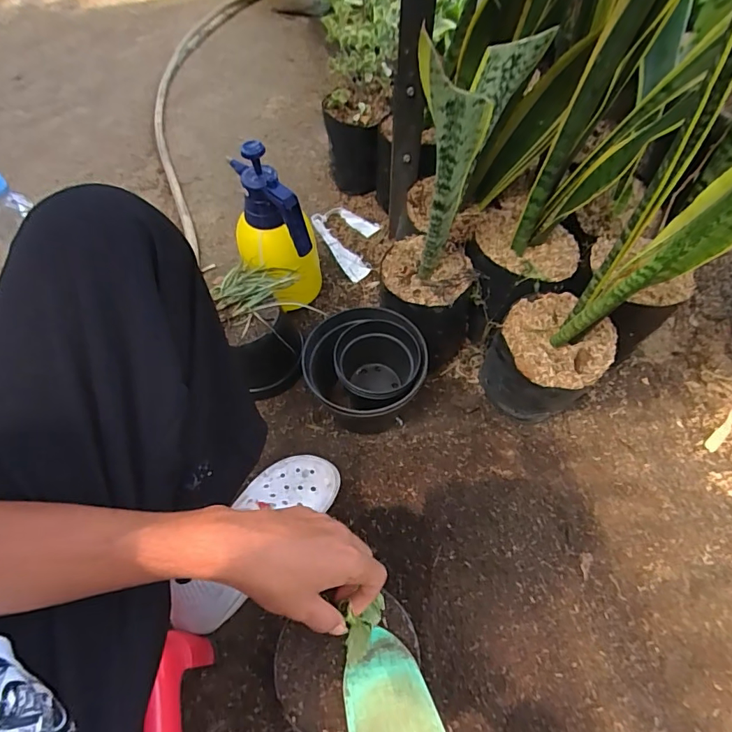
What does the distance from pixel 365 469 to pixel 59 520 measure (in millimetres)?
448

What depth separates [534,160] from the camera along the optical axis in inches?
28.32

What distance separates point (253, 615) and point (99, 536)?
380mm

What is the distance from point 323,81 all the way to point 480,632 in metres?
1.373

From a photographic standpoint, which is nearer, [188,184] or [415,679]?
[415,679]

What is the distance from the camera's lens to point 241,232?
0.744 meters

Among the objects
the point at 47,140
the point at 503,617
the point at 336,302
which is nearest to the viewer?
the point at 503,617

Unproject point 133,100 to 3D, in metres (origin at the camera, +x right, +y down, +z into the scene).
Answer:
(-0.647, -0.739, 1.274)

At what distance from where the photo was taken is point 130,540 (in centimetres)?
29.9

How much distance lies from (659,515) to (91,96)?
5.572 feet

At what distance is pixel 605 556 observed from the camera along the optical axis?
626 mm

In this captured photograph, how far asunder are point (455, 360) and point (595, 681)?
476 mm

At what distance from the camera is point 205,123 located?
124.4 cm

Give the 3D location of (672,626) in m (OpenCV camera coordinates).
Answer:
(0.388, 0.330, 0.579)

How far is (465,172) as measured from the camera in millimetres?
541

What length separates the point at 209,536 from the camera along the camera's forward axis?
1.013 ft

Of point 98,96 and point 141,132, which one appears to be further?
point 98,96

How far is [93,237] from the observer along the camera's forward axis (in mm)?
354

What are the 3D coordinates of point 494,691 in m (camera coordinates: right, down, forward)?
(0.147, 0.372, 0.523)

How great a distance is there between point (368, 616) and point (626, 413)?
1.805 ft

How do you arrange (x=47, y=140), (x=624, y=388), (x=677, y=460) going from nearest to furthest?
1. (x=677, y=460)
2. (x=624, y=388)
3. (x=47, y=140)

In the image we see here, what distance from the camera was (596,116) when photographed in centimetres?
55.3

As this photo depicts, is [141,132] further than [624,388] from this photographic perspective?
Yes
